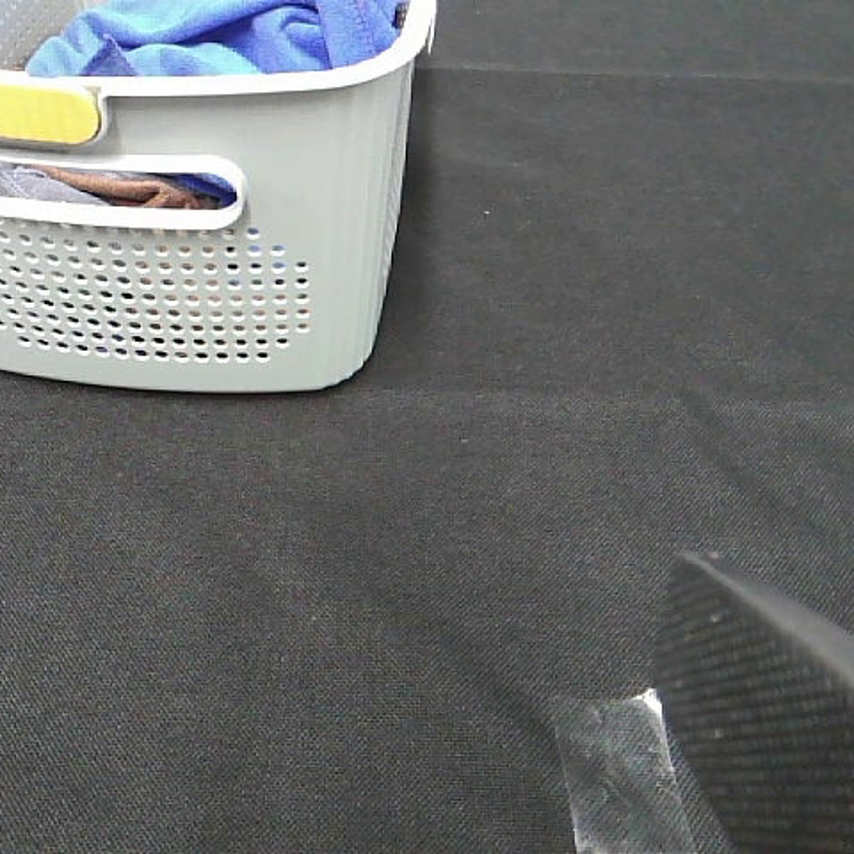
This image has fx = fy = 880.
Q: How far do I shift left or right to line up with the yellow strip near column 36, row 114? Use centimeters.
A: left: 9.8 cm
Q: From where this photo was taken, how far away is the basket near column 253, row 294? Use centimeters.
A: around 40.6 cm
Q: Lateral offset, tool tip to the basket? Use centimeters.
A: left: 2.3 cm
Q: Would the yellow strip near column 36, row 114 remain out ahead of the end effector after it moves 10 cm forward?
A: yes
